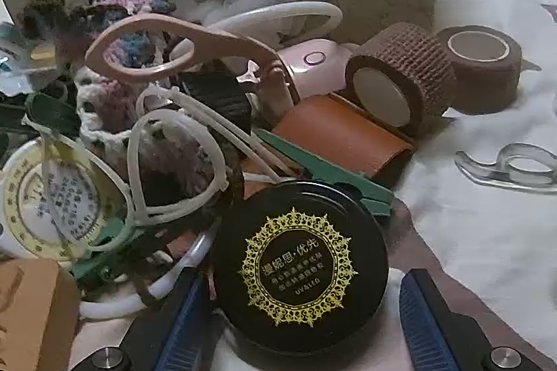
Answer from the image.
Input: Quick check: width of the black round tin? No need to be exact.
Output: 5 centimetres
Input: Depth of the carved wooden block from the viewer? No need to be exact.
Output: 10 centimetres
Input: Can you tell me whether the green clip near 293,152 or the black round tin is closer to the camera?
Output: the black round tin
